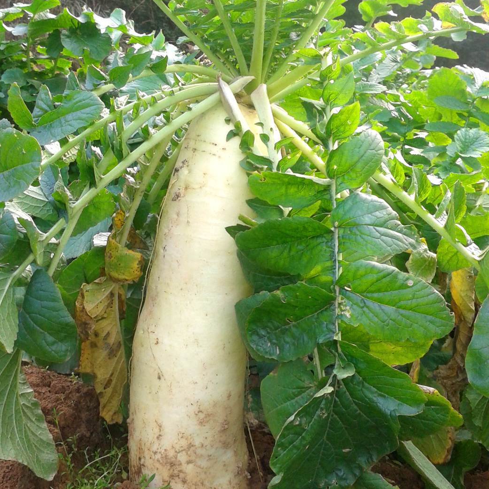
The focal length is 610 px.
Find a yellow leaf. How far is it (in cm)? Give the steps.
Pixel: (102, 343)
Edge pixels: (96, 280), (111, 421)
Span in pixels = sqrt((111 - 96)^2 + (421 - 280)^2) = 142 px
True span ≈ 12.9 cm
Depth = focal length * true span / span in pixels = 610 * 12.9 / 142 = 55.4 cm
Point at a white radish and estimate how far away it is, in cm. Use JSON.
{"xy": [195, 334], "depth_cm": 52.4}
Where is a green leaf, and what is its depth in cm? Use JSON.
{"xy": [6, 410], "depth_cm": 50.1}
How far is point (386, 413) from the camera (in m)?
0.403
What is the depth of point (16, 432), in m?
0.498
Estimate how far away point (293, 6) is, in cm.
59.2
